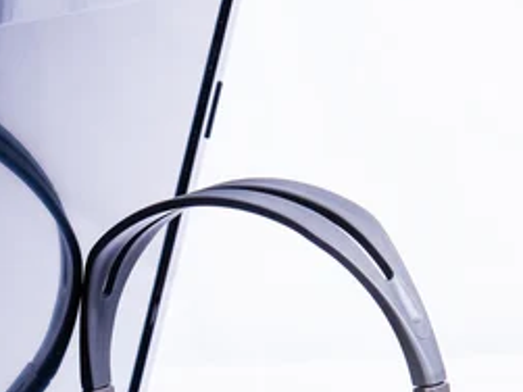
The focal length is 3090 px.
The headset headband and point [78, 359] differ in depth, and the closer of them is the headset headband.
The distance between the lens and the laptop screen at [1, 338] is 0.97 metres.
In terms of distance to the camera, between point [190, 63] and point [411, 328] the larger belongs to point [190, 63].
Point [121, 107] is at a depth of 1.05 metres.
